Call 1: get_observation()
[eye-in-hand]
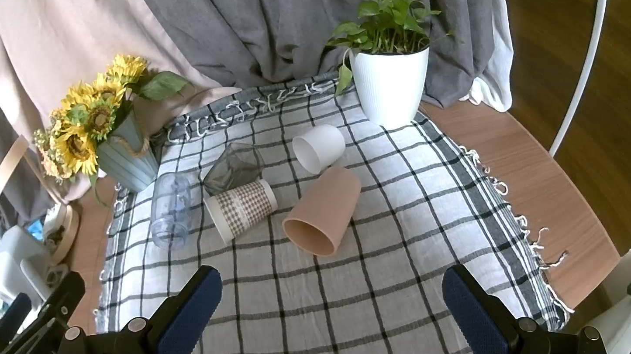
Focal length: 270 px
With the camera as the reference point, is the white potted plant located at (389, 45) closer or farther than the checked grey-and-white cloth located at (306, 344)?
farther

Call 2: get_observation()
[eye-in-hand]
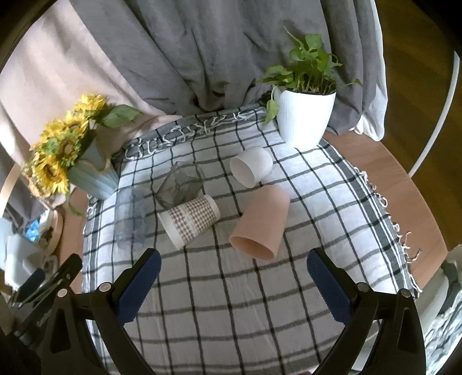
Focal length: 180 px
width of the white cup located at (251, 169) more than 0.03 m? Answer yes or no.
Yes.

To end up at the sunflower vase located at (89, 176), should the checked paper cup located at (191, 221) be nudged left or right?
left

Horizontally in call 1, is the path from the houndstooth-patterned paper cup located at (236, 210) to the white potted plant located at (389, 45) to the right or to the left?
right

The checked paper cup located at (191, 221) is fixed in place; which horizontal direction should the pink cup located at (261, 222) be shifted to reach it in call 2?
left

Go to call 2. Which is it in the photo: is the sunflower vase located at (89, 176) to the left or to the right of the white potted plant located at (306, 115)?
left

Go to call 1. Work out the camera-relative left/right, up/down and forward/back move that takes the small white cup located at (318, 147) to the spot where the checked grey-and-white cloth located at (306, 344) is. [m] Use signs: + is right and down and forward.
-0.010, 0.241, -0.121

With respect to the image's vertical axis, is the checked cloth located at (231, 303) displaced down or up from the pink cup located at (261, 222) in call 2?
down

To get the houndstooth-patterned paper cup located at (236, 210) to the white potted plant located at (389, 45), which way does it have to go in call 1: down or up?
up

